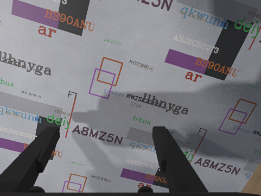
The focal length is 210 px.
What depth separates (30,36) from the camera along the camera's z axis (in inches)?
4.73

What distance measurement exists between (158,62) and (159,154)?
0.056 meters

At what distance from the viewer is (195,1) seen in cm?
11.8

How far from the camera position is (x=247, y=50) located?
129 millimetres

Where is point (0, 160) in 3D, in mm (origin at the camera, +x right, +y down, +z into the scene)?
(-96, 46, 152)

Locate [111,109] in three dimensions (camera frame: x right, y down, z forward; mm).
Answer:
(-13, 8, 140)

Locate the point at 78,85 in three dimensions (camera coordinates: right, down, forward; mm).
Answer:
(-33, -8, 133)

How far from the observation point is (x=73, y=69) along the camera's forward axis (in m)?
0.129

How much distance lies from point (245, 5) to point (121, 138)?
0.111 m

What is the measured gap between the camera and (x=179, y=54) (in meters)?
0.128

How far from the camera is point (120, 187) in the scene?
0.543ft

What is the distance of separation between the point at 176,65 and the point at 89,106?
0.203 feet

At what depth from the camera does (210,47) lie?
0.128 m

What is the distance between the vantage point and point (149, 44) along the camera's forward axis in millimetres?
125

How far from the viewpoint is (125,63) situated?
129 millimetres
